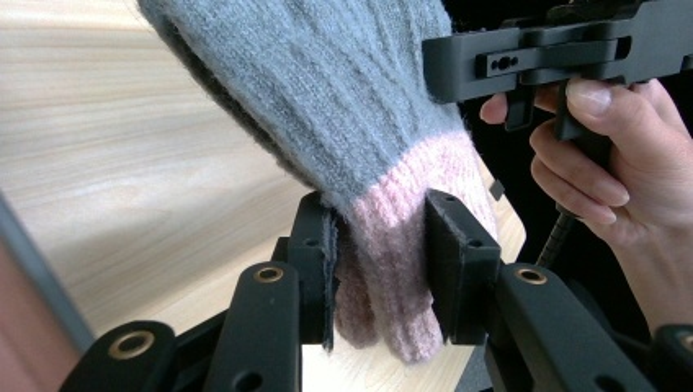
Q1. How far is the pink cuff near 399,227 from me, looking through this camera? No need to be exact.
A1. 91 mm

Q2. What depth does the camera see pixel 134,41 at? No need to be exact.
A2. 249 mm

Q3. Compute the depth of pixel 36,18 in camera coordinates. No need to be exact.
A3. 213 mm

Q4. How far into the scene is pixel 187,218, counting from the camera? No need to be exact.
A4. 220 mm

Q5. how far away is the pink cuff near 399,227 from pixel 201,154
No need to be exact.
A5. 195 mm

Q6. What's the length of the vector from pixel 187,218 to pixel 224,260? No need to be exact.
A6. 35 mm

